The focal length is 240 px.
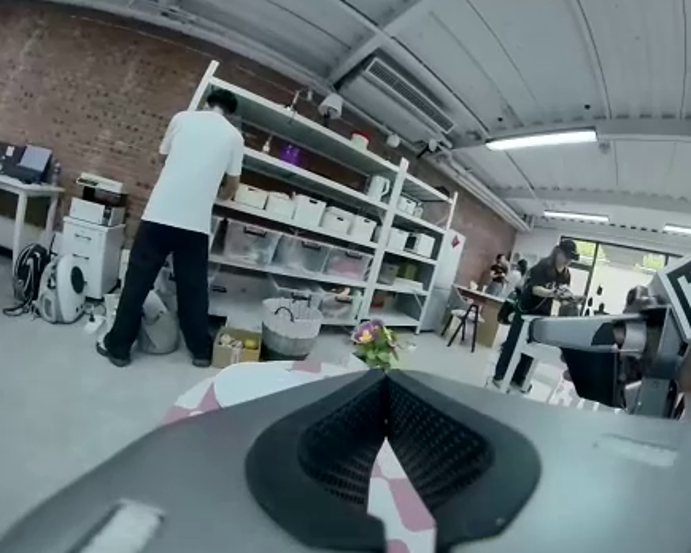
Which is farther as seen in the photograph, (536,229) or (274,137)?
(536,229)

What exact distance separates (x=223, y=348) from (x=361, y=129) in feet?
8.782

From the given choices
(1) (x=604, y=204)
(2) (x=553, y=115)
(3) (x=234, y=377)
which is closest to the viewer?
(3) (x=234, y=377)

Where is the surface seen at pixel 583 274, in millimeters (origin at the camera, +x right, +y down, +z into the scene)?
(5203, 58, 3786)

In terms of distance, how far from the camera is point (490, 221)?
4349mm

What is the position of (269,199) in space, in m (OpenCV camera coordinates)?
(-0.618, -0.603, 1.852)

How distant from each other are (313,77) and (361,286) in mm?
2277

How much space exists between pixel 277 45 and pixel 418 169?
2.397m

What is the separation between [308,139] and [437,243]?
77.76 inches

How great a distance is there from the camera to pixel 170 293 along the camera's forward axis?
1515 mm

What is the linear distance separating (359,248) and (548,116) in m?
2.554

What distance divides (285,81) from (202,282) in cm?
221.1

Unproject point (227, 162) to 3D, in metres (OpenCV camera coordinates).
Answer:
(-0.681, -0.624, 1.237)

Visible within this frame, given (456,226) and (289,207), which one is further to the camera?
(456,226)

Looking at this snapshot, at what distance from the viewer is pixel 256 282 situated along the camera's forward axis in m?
2.447

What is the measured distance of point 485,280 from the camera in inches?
177.78

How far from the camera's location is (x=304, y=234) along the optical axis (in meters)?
2.247

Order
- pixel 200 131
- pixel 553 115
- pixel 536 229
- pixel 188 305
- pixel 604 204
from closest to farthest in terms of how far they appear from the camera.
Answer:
pixel 200 131
pixel 188 305
pixel 553 115
pixel 604 204
pixel 536 229

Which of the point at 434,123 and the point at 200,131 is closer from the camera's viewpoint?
the point at 200,131

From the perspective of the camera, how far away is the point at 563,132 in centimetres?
138.4

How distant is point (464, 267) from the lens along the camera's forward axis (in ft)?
13.616

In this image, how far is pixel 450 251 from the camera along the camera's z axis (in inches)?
119.78

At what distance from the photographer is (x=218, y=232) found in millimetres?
1695
